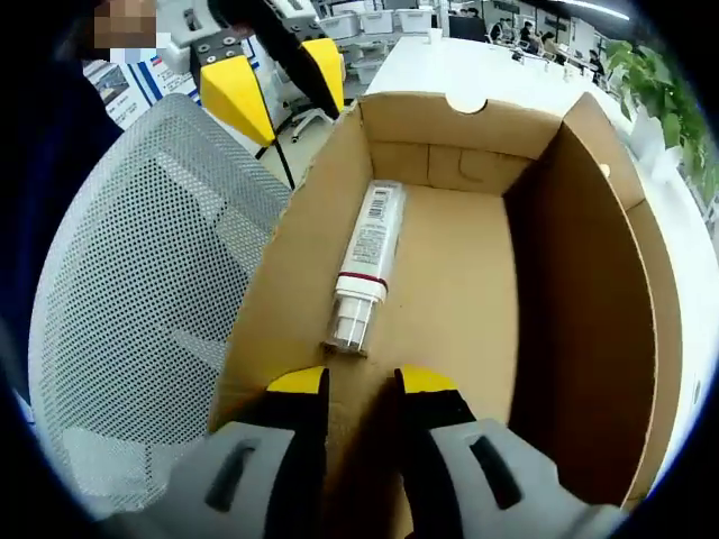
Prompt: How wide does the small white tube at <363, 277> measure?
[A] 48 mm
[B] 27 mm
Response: [B]

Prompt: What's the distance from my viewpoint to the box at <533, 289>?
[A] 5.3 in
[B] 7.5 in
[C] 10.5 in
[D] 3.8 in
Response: [A]

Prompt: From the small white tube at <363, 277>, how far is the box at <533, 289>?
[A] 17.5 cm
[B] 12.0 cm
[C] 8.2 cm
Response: [B]

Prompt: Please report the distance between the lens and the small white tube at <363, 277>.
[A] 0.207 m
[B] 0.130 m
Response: [B]

